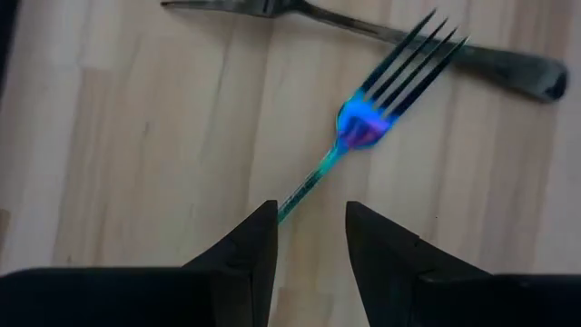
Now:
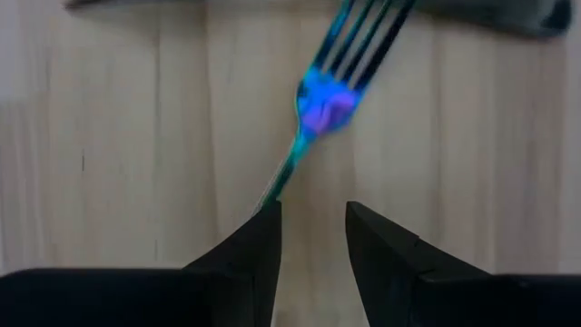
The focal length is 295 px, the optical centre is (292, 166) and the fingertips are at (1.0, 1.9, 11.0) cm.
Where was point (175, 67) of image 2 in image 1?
[238, 70]
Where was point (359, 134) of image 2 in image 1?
[376, 158]
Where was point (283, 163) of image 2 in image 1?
[313, 172]
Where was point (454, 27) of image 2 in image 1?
[470, 82]
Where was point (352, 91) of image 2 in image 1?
[388, 117]
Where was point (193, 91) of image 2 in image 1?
[249, 93]
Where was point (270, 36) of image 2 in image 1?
[322, 60]
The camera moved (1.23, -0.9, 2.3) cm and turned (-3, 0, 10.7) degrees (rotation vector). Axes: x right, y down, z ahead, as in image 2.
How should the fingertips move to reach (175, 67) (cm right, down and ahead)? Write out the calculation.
In image 1: (238, 70)
Lens distortion: small
With the camera's turn undone = (238, 70) rotated by (3, 0, -10.7) degrees = (218, 65)
Disparity in x = 218 - 175 = 43 px
Pixels from centre = 218 - 292 = -74 px
Depth = (focal length * move right - pixels from centre * move ahead) / disparity = (295 * 1.23 - (-74) * 2.3) / 43 = (362.85 - (-170.2)) / 43 = 533.05 / 43 = 12.4 cm
Right of the camera = (x - centre x) * depth / focal length = (175 - 292) * 12.4 / 295 = -4.9 cm
Down from the camera = (y - centre y) * depth / focal length = (67 - 166) * 12.4 / 295 = -4.2 cm
Offset = (right, down, depth) - fingertips = (-4.9, -4.2, 12.4) - (1.0, 1.9, 11.0) = (-5.9, -6.1, 1.4) cm
If I closed now, would that point be between the fingertips? no
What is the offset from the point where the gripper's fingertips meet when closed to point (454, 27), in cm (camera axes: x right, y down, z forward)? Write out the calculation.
In image 1: (470, 82)
Lens distortion: small
With the camera's turn undone = (470, 82) rotated by (3, 0, -10.7) degrees = (453, 33)
Disparity in y = 33 - 27 = 6 px, too small to triangulate
Estimated depth ~ 11.9 cm
Right of the camera = (x - centre x) * depth / focal length = (454 - 292) * 11.9 / 295 = 6.5 cm
Down from the camera = (y - centre y) * depth / focal length = (27 - 166) * 11.9 / 295 = -5.6 cm
Offset = (right, down, depth) - fingertips = (6.5, -5.6, 11.9) - (1.0, 1.9, 11.0) = (5.5, -7.5, 0.9) cm
If I closed now, would that point be between the fingertips? no
